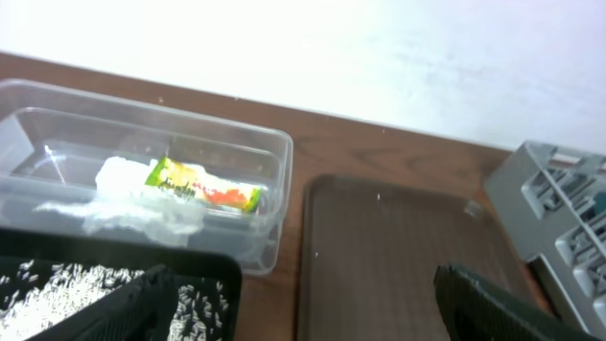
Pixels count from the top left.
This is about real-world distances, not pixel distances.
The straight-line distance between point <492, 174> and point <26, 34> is 812 mm.
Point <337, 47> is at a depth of 505 mm.
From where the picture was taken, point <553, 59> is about 513 mm away.
